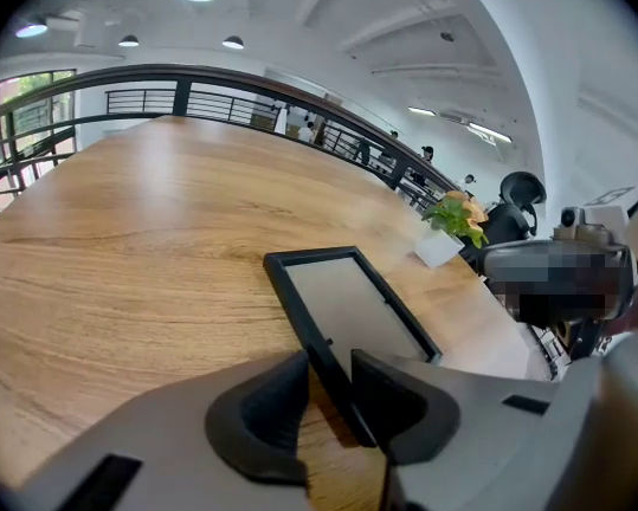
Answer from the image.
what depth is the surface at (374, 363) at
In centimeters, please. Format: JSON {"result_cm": 7.6}
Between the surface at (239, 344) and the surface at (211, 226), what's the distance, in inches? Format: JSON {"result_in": 4.7}
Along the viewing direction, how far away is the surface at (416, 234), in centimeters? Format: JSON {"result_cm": 40.6}
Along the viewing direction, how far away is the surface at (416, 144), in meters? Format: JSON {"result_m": 4.344}
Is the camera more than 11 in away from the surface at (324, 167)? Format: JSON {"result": true}
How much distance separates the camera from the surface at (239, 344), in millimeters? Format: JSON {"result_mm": 98}
